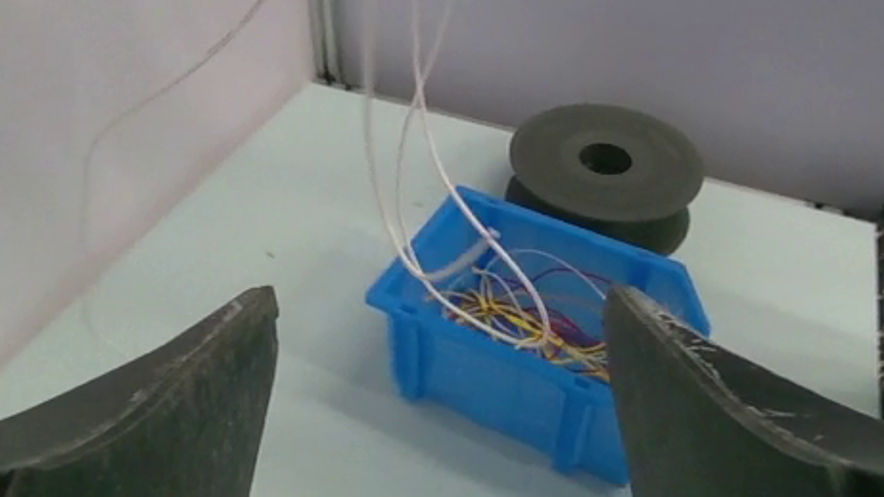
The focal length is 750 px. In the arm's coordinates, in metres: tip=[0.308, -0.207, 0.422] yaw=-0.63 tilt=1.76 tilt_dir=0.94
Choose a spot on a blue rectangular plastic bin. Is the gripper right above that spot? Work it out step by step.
Blue rectangular plastic bin: at (541, 403)
Spot straight below the gripper: below the image
Gap right in the image ≈ 0.069 m
Gap up in the image ≈ 0.227 m
Image right, in the arm's axes = (cos(yaw), sin(yaw)) = (cos(-0.63), sin(-0.63)) = (0.808, -0.589)
Image up, in the arm's axes = (-sin(yaw), cos(yaw)) = (0.589, 0.808)
Move = gap right · image right + gap up · image up = 0.069 · (0.808, -0.589) + 0.227 · (0.589, 0.808) = (0.189, 0.143) m
Target = tip + move = (0.308, -0.207) + (0.189, 0.143) = (0.497, -0.064) m
Distance to move = √(0.189² + 0.143²) = 0.237 m
Lined up (within 0.02 m)? 0.237 ≥ 0.02, so no
